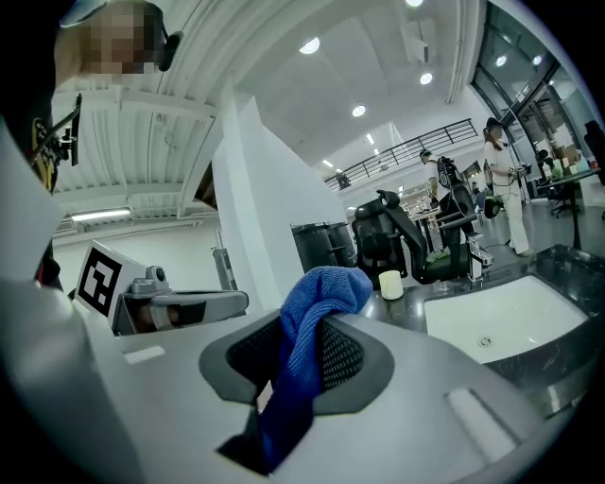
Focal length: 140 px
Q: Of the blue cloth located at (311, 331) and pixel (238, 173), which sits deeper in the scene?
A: pixel (238, 173)
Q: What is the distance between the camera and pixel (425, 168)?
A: 3861 millimetres
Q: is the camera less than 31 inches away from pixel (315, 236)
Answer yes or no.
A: no
